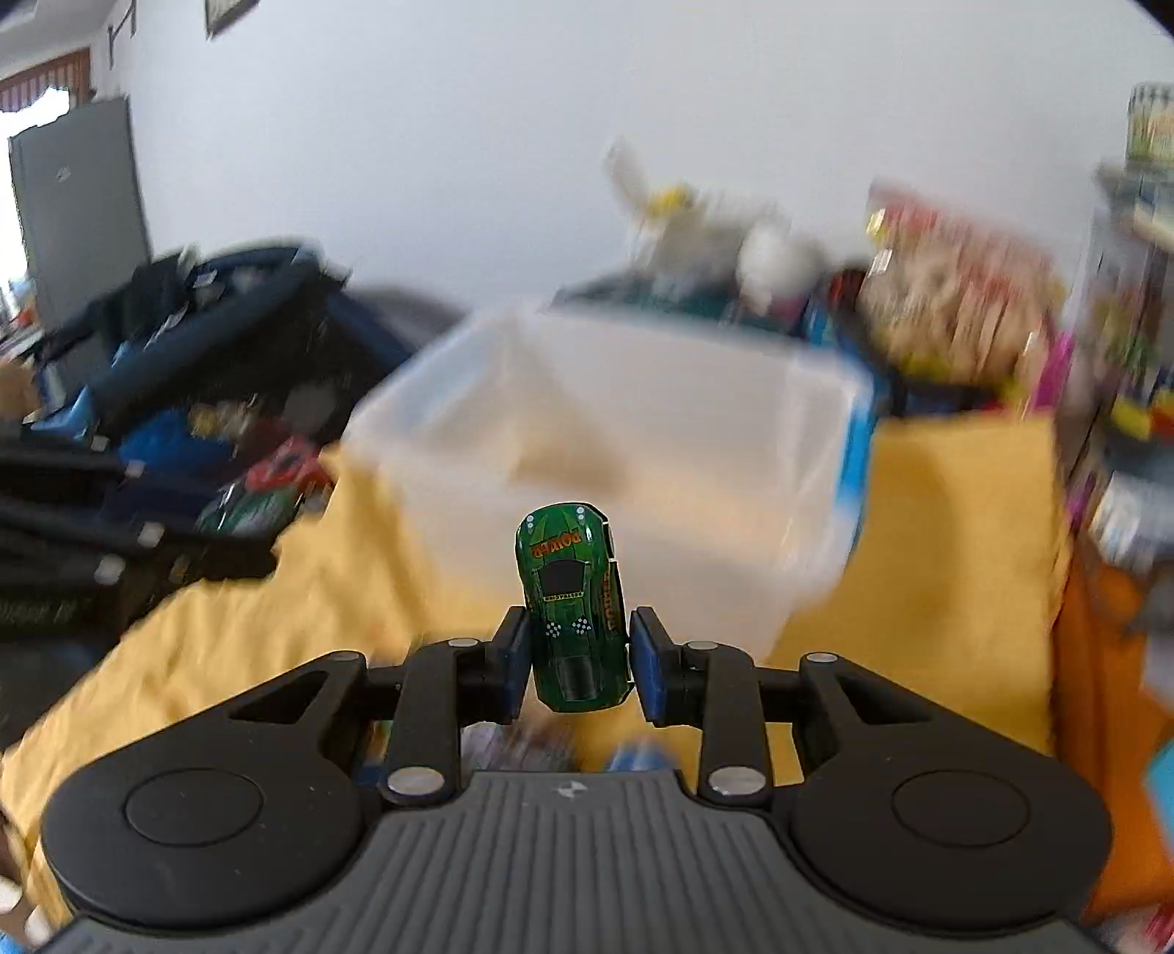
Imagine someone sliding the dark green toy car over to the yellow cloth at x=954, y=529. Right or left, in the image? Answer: right
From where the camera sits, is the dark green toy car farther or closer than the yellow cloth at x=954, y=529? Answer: closer
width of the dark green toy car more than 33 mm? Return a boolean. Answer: False
